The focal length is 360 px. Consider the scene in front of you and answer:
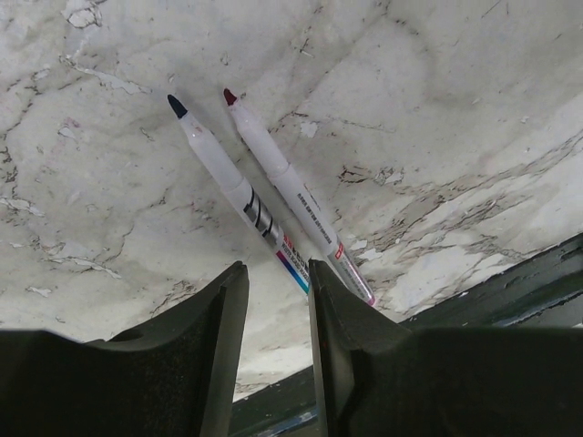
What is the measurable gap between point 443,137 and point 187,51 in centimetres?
10.1

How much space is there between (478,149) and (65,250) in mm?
173

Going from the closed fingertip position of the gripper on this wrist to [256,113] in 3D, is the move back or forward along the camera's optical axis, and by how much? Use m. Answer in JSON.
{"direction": "back", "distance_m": 0.030}

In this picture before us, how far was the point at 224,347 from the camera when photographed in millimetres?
96

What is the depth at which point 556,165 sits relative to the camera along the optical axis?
16.9 cm

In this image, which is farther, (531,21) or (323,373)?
(531,21)

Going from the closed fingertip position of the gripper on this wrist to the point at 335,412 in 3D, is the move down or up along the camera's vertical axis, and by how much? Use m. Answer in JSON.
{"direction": "down", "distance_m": 0.019}

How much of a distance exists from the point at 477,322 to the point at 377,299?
10.2 cm

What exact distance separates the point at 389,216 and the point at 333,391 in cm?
10.5

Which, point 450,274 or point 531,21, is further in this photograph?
point 450,274

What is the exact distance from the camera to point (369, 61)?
0.384 ft

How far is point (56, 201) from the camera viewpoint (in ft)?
0.40

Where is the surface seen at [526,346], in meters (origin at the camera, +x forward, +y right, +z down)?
(0.033, 0.022, 0.012)

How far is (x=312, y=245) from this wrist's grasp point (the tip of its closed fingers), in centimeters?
2.3

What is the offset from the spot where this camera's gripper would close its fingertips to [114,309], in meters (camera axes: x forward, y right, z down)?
(0.012, -0.075, 0.020)

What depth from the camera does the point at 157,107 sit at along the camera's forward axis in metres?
0.11

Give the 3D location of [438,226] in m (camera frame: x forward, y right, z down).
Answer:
(0.177, 0.071, 0.001)

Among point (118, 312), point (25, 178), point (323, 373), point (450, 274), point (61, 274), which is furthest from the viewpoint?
point (450, 274)

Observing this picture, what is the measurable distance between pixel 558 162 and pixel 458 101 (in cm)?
7.4

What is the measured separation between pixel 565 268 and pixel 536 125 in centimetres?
13.3

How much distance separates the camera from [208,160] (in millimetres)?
123

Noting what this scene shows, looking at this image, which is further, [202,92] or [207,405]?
[202,92]

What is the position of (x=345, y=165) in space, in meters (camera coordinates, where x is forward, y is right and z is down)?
(0.141, 0.020, -0.023)

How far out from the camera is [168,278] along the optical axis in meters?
0.16

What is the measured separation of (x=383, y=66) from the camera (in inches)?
4.70

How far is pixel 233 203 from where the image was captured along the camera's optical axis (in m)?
0.13

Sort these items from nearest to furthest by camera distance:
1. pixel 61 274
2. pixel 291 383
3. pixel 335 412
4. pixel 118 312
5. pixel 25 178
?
pixel 335 412
pixel 25 178
pixel 61 274
pixel 118 312
pixel 291 383
